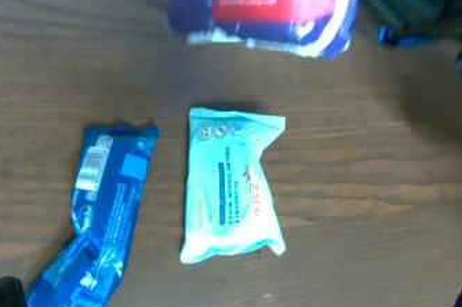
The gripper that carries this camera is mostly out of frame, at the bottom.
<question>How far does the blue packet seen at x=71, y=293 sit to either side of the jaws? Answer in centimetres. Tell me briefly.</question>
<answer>Best guess: 11.4 cm to the left.</answer>
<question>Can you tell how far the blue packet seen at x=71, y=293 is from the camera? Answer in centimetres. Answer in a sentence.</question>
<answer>It's roughly 30.5 cm from the lens.</answer>
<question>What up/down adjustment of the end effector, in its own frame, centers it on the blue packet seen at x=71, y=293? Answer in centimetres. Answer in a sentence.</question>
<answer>Move 15.3 cm down.</answer>
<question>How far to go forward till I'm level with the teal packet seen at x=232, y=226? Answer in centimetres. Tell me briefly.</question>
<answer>20.9 cm along the approach axis.</answer>
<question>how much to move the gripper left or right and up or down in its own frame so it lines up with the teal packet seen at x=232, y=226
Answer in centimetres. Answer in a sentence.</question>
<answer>Move the gripper 0.4 cm to the left and 13.4 cm down.</answer>
